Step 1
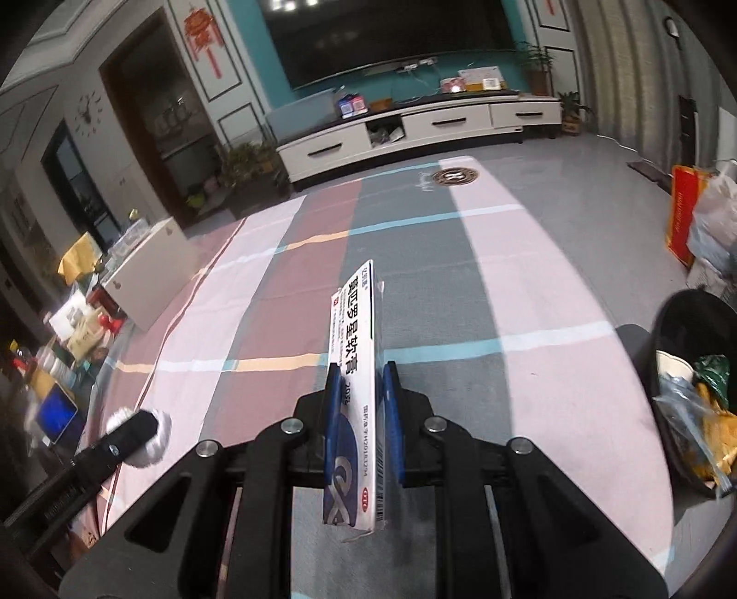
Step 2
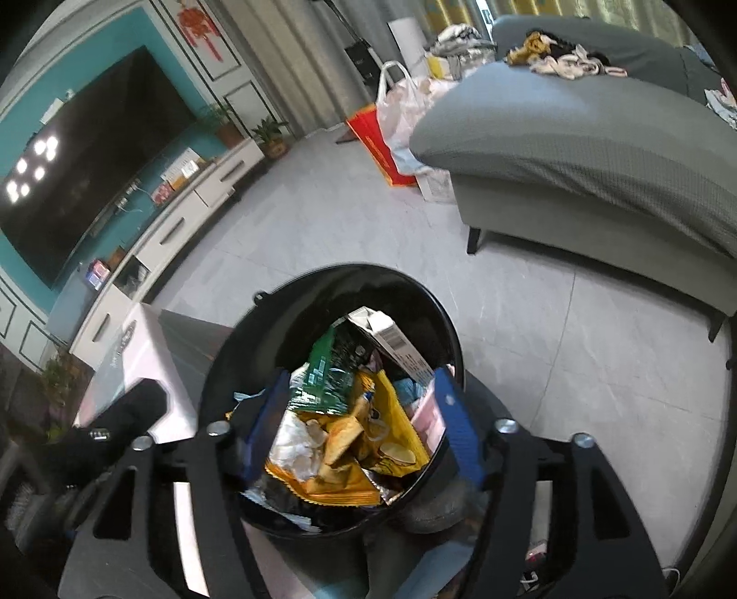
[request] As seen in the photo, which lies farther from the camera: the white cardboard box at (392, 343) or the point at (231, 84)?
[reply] the point at (231, 84)
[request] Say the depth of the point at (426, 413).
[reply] Somewhere near 0.20 m.
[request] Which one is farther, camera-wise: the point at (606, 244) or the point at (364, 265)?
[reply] The point at (606, 244) is deeper.
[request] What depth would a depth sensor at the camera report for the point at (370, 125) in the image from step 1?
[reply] 1.60 m, roughly.
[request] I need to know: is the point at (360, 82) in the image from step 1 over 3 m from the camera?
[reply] no
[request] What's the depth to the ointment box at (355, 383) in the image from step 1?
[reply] It's about 0.12 m away.
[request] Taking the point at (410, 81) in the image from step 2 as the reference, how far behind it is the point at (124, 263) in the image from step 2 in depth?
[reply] Looks like 0.74 m.
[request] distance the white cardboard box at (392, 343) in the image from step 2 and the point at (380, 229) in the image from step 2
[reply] Around 0.77 m, point to point.
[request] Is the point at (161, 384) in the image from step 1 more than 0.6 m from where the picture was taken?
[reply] no
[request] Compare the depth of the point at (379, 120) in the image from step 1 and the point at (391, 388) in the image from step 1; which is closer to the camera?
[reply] The point at (391, 388) in the image from step 1, I think.
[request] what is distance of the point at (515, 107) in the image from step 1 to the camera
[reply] I'd say 1.40 m.
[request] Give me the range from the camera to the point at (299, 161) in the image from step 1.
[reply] That's 1.72 m.
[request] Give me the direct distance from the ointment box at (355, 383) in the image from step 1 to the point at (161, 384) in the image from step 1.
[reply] About 0.32 m.
